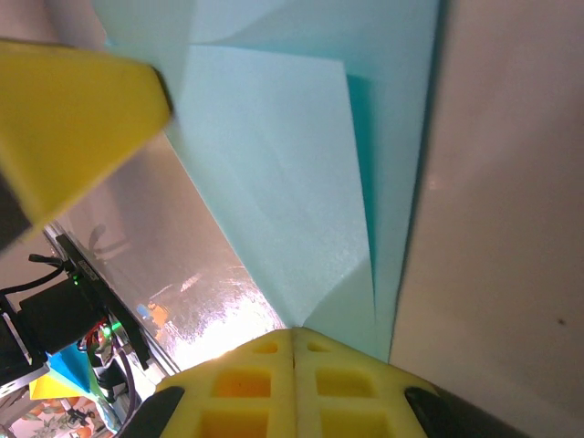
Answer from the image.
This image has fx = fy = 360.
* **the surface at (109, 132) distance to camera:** 0.08 m.
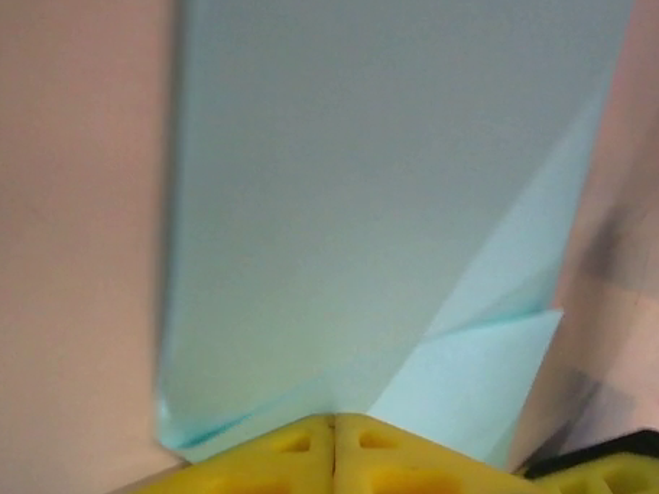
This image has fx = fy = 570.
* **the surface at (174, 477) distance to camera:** 0.07 m.
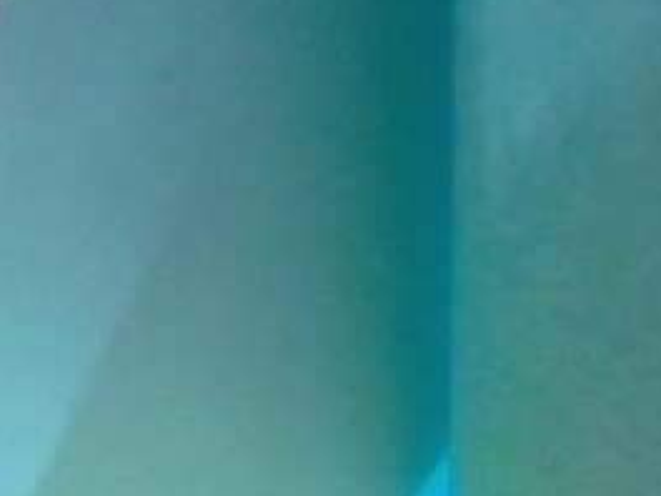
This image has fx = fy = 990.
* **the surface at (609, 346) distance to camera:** 0.08 m.
